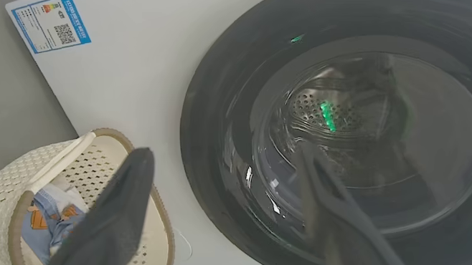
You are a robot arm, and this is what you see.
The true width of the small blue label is 2.5 in.
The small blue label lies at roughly 18.2 in from the camera.
